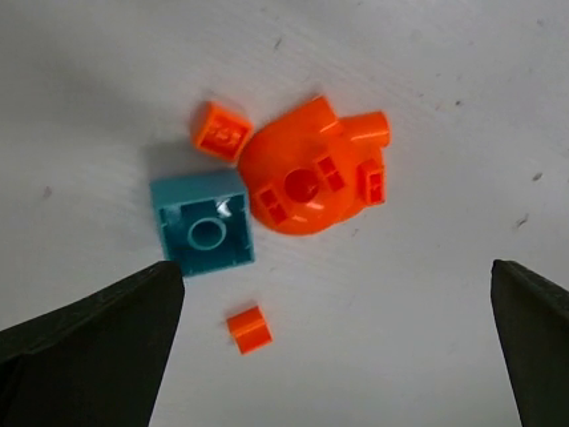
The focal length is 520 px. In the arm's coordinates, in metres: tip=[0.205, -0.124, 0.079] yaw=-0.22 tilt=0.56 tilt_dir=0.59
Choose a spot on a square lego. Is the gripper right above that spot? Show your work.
Square lego: pixel (200, 208)
Going straight down, the gripper lands at: (284, 201)
Offset right in the image ≈ -0.029 m
Offset up in the image ≈ 0.001 m
Image right, in the arm's axes = (cos(yaw), sin(yaw)) = (cos(-0.22), sin(-0.22)) = (0.976, -0.218)
Image up, in the arm's axes = (-sin(yaw), cos(yaw)) = (0.218, 0.976)
Move = offset right * image right + offset up * image up = -0.029 * (0.976, -0.218) + 0.001 * (0.218, 0.976) = (-0.028, 0.007) m
New position = tip + move = (0.205, -0.124) + (-0.028, 0.007) = (0.177, -0.117) m
Distance to move = sqrt((-0.028)^2 + 0.007^2) = 0.029 m
Lined up (within 0.02 m)? 0.029 >= 0.02, so no
